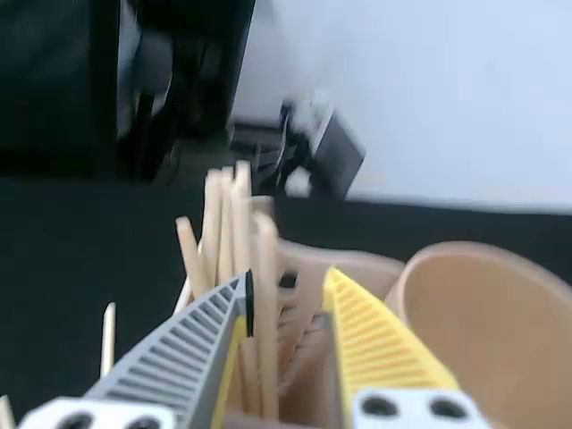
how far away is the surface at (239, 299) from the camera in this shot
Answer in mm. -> about 113 mm
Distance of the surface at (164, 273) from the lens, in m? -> about 0.339 m
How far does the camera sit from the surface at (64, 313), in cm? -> about 29.3 cm
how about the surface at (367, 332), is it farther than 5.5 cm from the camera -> yes
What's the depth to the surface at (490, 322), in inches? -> about 7.0 in
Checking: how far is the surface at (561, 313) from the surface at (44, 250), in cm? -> about 34.1 cm
